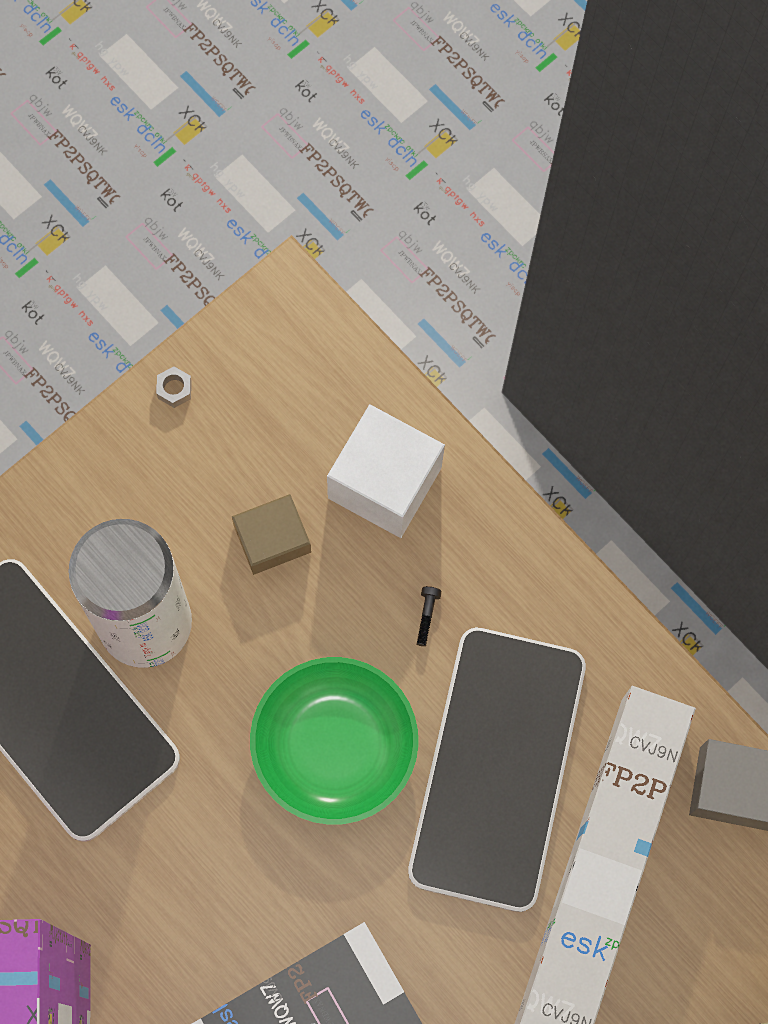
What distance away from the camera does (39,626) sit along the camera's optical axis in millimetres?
1174

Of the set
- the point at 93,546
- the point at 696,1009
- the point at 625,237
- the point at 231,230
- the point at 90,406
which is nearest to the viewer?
the point at 93,546

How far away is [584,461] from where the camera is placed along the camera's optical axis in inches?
80.66

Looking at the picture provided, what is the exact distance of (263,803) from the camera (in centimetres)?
115.8

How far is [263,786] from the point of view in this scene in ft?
3.75

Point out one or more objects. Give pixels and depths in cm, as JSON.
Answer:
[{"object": "phone", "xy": [71, 715], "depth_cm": 116.1}, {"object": "bowl", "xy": [334, 740], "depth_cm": 116.4}]

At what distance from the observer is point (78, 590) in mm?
1052

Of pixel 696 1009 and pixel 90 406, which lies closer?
pixel 696 1009

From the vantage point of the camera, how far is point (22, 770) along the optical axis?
115.3 cm

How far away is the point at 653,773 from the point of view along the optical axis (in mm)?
1120

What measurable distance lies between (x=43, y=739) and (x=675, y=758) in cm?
34.7

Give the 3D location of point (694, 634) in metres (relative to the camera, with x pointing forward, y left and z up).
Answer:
(2.050, -0.305, -0.120)

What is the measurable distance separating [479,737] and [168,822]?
178 millimetres

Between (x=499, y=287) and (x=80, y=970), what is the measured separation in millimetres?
1185

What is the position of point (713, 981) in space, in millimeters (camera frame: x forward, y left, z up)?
(1137, -179, -255)

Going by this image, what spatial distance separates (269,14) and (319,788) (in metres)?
1.26

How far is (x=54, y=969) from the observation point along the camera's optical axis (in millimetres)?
994

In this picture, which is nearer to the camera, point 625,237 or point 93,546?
point 93,546
